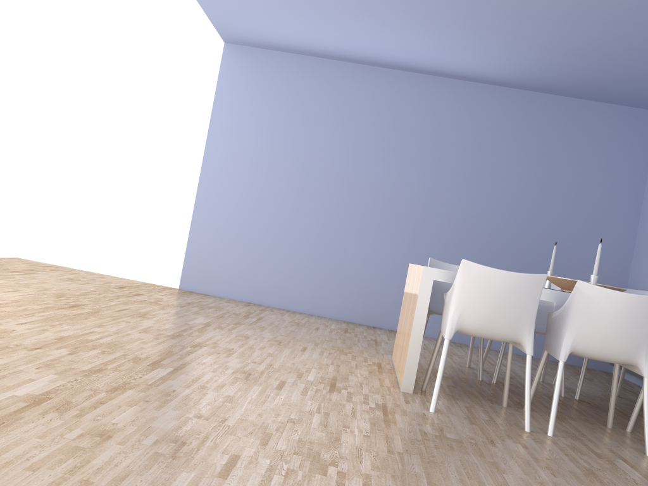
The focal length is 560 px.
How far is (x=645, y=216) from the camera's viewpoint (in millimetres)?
5583

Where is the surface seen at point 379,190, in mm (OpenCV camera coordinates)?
(582, -555, 5894)

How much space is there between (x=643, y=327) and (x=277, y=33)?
13.7ft

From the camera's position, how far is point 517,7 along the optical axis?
161 inches

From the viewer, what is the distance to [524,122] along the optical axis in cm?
580

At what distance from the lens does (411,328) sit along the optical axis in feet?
10.6

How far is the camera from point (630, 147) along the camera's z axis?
572 centimetres

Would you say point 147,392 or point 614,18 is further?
point 614,18

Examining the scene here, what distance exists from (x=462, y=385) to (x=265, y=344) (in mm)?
1329

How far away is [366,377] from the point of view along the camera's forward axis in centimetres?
336

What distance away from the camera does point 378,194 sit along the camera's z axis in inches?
232

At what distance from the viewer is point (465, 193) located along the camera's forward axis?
5.83 metres

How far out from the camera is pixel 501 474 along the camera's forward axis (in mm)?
2109

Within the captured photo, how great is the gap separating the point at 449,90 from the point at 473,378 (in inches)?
126

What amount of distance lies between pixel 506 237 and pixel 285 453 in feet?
14.5

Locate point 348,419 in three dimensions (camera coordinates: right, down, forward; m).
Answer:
(0.11, 0.77, 2.45)

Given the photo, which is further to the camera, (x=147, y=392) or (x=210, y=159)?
(x=210, y=159)

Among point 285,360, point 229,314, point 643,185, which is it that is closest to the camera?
point 285,360

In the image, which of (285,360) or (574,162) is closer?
(285,360)

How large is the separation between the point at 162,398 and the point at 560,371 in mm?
1967

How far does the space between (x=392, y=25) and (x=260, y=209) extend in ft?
7.49

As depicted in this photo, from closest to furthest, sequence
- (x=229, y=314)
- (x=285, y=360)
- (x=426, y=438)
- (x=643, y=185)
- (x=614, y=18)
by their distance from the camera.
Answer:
(x=426, y=438), (x=285, y=360), (x=614, y=18), (x=229, y=314), (x=643, y=185)

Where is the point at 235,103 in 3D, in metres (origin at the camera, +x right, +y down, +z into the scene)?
(-0.95, -1.50, 6.03)
